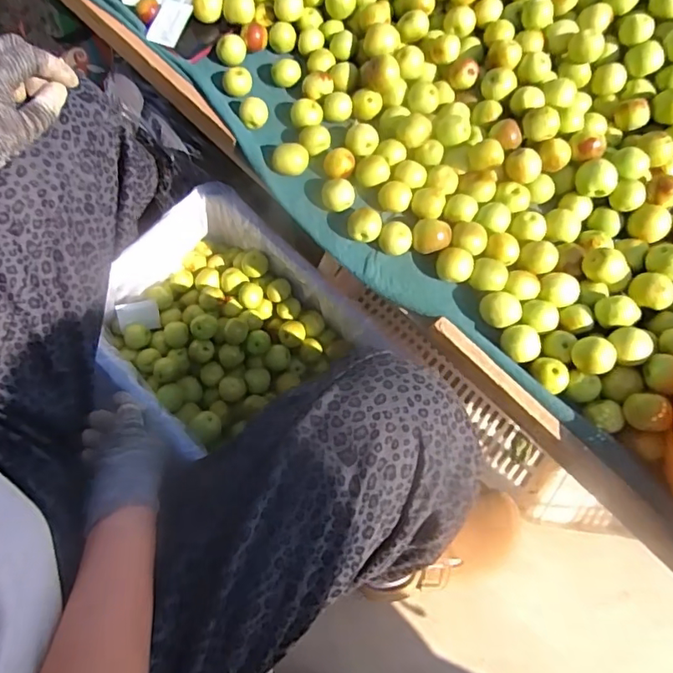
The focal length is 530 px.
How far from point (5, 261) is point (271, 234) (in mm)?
358

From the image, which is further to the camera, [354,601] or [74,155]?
[354,601]

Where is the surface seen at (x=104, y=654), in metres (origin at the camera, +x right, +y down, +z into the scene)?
(-0.155, 0.207, 0.361)

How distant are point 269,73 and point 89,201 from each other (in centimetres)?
30.6

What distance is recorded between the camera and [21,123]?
1.258ft

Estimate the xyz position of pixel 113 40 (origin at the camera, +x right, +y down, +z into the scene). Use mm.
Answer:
(-287, -381, 621)

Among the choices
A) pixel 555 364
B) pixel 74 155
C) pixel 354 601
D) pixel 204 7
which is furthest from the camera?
pixel 354 601

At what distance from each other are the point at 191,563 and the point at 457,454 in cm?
22.3

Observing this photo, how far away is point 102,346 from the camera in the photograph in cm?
63.9

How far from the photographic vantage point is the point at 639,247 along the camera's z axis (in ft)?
2.00

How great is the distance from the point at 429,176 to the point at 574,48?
232 mm

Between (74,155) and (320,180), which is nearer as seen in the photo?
(74,155)

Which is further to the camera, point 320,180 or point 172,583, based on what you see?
point 320,180

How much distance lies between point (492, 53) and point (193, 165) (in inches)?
15.92

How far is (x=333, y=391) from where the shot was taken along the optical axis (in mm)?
443

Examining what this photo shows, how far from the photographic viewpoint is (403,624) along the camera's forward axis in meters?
0.86

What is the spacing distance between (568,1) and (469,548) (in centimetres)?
71.9

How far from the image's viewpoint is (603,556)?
0.96 m

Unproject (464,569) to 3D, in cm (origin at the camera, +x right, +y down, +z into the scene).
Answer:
(17.0, 31.6, 79.9)

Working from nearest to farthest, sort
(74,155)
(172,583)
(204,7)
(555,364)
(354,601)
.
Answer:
(172,583) → (74,155) → (555,364) → (204,7) → (354,601)

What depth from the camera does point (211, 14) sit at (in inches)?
24.36

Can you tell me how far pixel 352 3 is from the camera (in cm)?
62.6

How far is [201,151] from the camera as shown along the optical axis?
27.22 inches
